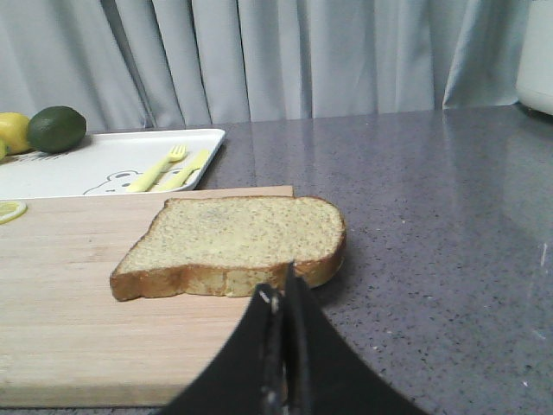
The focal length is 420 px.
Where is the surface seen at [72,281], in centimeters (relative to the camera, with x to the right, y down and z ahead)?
(-13.4, 5.6, 28.4)

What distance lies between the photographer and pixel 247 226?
30.2 centimetres

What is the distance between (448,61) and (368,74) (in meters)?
0.13

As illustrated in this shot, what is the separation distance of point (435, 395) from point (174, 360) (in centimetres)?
12.5

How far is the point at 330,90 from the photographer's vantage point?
2.436 ft

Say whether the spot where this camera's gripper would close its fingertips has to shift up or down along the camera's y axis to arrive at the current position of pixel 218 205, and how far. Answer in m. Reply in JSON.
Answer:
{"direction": "up", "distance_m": 0.026}

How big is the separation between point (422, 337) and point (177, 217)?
0.623 ft

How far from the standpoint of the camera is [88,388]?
0.666ft

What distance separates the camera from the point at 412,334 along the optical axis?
0.24 metres

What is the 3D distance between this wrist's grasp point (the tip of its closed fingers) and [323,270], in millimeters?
141

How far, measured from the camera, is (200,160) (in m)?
0.55

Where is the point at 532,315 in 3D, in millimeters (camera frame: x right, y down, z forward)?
(148, 67, 245)

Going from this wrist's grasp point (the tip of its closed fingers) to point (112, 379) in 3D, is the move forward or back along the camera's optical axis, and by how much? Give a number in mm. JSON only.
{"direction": "forward", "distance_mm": 86}

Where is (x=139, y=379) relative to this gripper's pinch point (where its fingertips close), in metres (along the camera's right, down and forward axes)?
(-0.066, 0.053, 0.085)

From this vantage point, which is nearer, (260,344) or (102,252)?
(260,344)

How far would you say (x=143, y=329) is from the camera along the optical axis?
234 mm

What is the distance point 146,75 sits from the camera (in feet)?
2.43

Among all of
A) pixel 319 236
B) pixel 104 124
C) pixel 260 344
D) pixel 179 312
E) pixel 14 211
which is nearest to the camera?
pixel 260 344

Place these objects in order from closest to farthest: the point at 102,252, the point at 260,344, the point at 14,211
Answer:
the point at 260,344 → the point at 102,252 → the point at 14,211

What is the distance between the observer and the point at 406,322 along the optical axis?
247 mm

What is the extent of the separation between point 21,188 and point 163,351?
39.1 cm

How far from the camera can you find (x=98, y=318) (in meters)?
0.25

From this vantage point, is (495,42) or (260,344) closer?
(260,344)

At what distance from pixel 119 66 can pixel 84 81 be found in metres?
0.08

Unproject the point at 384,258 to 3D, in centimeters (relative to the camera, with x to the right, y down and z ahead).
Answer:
(8.1, 4.4, 31.2)

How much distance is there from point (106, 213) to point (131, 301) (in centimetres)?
14.8
